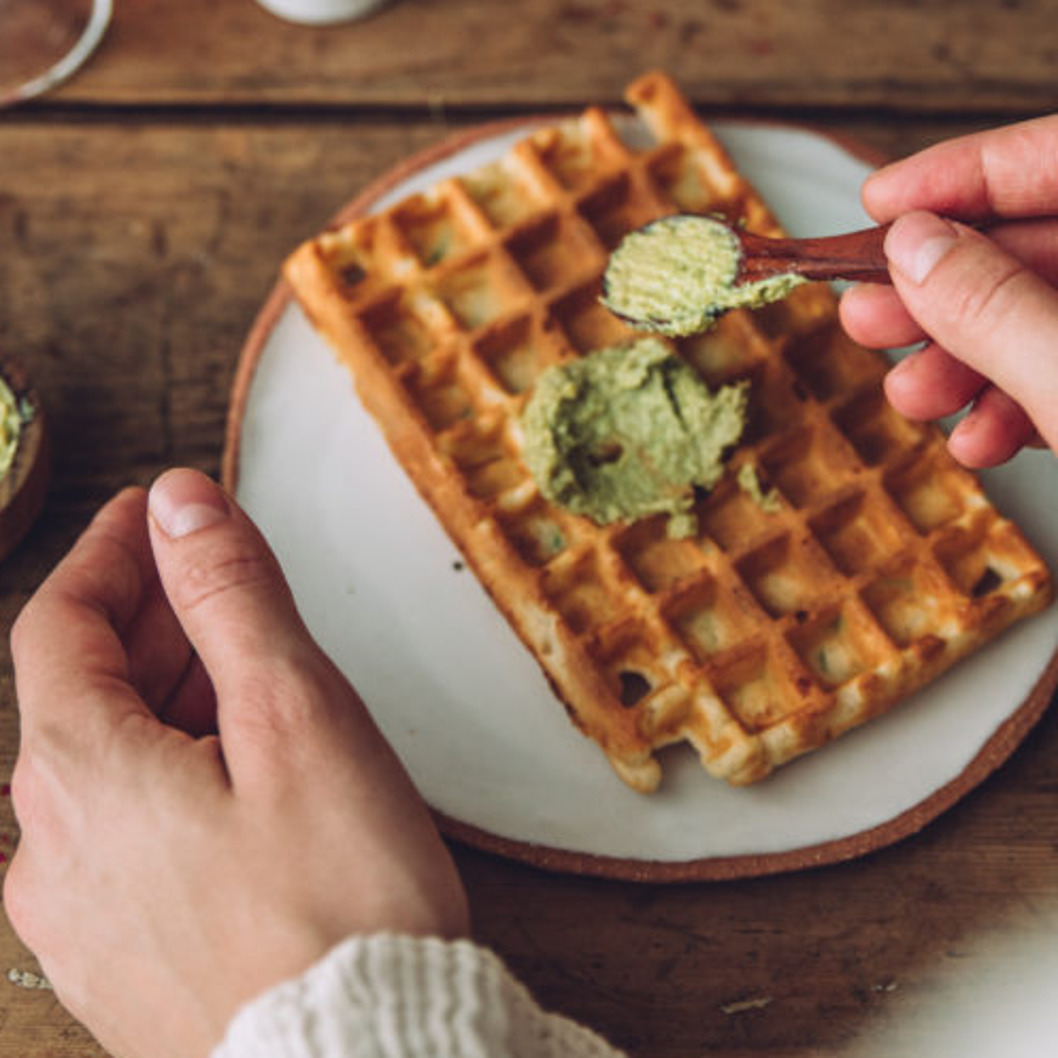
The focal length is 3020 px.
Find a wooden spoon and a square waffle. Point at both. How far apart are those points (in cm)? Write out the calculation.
Wooden spoon: at (722, 269), depth ≈ 72.6 cm
Square waffle: at (782, 514), depth ≈ 72.7 cm
Difference in the image plane ≈ 6.1 cm
Depth difference = 72.7 - 72.6 = 0.1 cm
Distance = sqrt(difference in the image plane^2 + depth difference^2) = sqrt(6.1^2 + 0.1^2) = 6.1 cm
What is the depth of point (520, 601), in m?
0.71
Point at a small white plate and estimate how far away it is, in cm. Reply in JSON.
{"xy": [505, 692], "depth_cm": 71.5}
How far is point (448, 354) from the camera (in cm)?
75.0
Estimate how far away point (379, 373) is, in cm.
74.1
